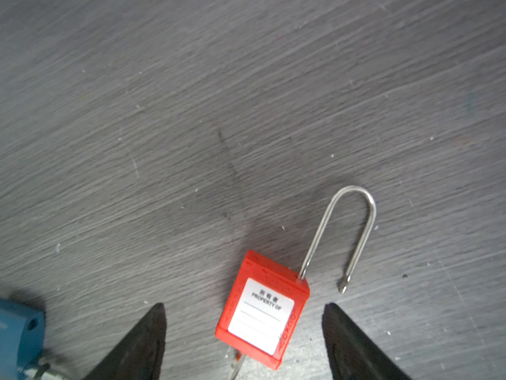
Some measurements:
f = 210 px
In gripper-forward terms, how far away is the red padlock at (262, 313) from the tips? The approach depth from the fingertips to the red padlock at (262, 313) is about 1.2 centimeters.
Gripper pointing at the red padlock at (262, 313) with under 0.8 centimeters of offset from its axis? no
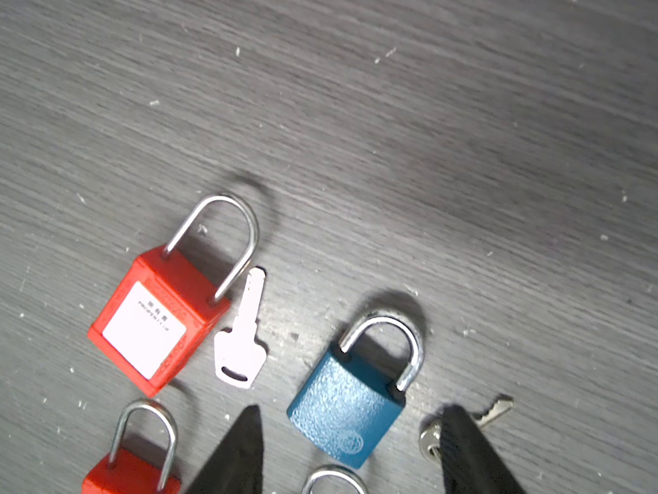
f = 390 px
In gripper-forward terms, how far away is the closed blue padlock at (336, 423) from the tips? The approach depth from the fingertips to the closed blue padlock at (336, 423) is about 3.9 centimeters.
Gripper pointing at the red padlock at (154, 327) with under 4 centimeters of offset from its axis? no
